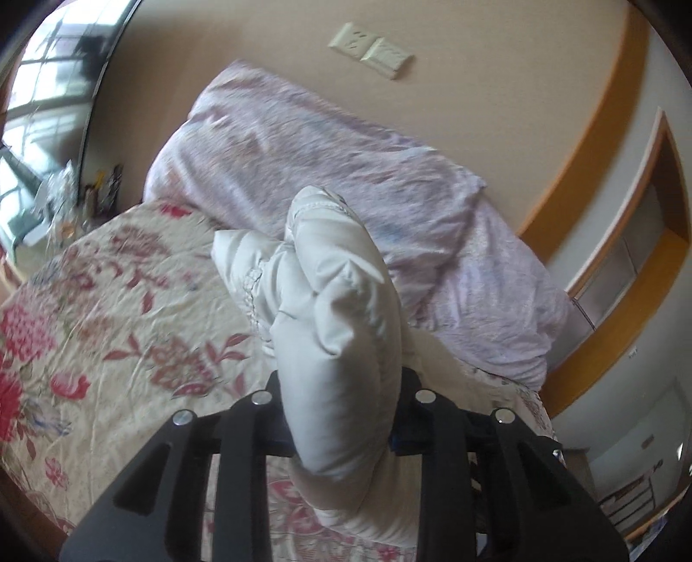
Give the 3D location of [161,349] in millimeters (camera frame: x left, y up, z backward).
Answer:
(195, -71, -227)

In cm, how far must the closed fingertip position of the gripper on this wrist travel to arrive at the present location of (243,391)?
18.2

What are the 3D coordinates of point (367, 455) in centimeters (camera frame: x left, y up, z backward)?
(-0.7, -5.3, -6.9)

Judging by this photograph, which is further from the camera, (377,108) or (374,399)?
(377,108)

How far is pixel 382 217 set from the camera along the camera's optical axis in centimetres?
48.5

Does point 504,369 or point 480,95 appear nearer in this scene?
point 480,95

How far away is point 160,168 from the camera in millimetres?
393

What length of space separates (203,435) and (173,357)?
21.9 cm

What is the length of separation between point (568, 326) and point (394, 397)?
1762 millimetres

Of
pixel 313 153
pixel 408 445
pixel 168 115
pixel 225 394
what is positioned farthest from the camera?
pixel 168 115

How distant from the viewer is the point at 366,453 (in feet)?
0.23

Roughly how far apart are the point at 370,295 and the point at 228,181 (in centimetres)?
44.5

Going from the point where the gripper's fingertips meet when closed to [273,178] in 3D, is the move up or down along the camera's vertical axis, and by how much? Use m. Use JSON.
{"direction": "up", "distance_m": 0.226}

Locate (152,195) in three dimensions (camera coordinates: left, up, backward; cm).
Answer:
(38.3, 17.5, -40.8)

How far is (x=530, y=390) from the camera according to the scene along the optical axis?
65.4 centimetres

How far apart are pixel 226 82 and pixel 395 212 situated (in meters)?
0.47

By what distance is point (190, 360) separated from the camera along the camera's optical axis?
0.792ft

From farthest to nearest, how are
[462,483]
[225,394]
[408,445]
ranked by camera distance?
[225,394]
[408,445]
[462,483]

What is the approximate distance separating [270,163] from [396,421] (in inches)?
19.19

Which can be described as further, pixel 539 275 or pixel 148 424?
pixel 539 275

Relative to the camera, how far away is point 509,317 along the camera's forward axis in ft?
1.82

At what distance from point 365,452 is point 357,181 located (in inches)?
18.61

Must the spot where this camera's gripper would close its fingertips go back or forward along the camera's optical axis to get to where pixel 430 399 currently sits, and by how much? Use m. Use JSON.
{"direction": "back", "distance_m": 0.053}

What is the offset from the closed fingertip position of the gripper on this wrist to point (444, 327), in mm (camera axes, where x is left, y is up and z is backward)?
(-223, -66, -430)

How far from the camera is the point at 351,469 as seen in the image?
67 millimetres

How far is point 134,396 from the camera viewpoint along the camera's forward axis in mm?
173

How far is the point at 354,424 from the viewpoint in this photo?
66 mm
